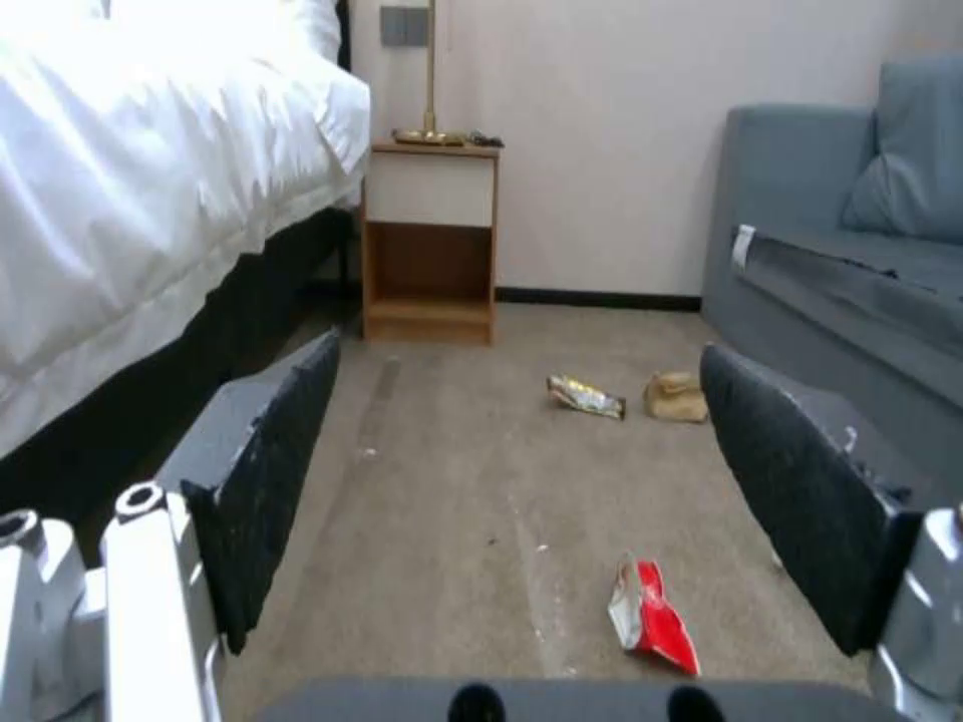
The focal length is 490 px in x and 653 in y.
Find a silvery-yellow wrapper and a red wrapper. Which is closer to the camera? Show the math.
Silvery-yellow wrapper: at (585, 397), depth ≈ 121.4 cm
Red wrapper: at (652, 618), depth ≈ 65.9 cm
Comparison: 65.9 < 121.4
Closer to the camera: red wrapper
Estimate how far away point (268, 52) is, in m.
1.050
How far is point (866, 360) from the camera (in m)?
1.025
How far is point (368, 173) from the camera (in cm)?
137.5
